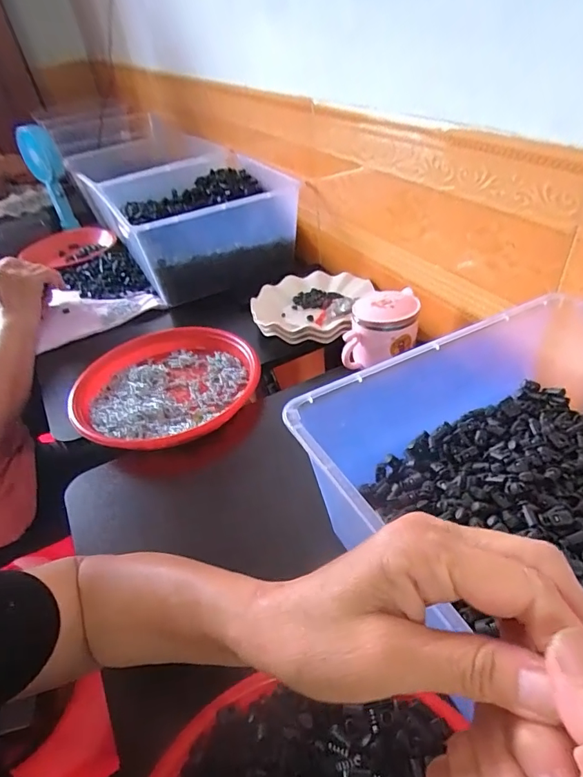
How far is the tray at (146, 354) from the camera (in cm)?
59.7
